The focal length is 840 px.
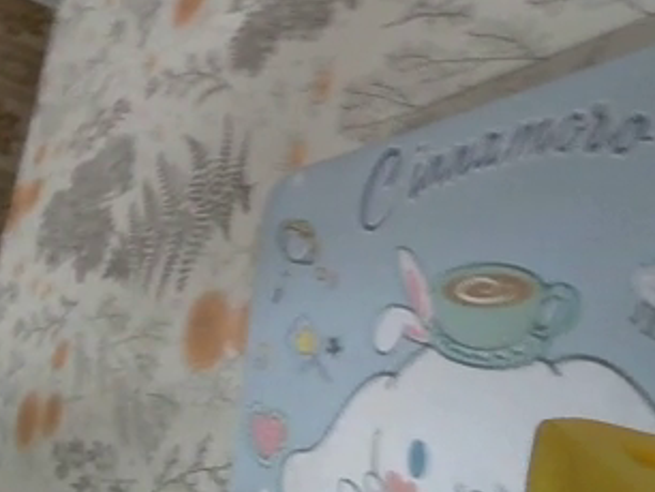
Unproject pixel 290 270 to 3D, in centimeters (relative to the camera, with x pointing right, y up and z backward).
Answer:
(-1.2, -0.7, -24.9)

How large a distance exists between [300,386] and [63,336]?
0.360 m

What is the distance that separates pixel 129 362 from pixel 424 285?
30.1cm

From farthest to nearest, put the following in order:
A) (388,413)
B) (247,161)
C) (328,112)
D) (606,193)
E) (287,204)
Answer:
(247,161), (328,112), (287,204), (388,413), (606,193)

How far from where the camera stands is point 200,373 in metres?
0.412

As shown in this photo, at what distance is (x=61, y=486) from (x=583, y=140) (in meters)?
0.411

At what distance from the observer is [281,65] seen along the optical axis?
0.428m

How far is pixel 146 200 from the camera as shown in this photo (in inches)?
20.01

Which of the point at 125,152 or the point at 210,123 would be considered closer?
the point at 210,123

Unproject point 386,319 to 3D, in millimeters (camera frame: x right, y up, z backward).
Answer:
(14, -18, -215)

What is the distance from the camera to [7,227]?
0.704 meters

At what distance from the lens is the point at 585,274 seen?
0.175 meters

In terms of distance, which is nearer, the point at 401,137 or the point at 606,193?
the point at 606,193

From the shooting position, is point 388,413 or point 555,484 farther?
point 388,413

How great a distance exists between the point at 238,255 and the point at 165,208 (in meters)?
0.092

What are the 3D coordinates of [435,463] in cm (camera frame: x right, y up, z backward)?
(2.2, -4.6, -19.4)

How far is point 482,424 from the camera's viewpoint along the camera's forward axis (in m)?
0.187

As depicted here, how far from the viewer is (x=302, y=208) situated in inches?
9.92

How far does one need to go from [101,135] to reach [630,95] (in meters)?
0.478

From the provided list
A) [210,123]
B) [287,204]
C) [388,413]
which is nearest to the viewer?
[388,413]

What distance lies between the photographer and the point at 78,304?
545mm

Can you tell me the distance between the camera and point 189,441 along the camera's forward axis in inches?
15.92
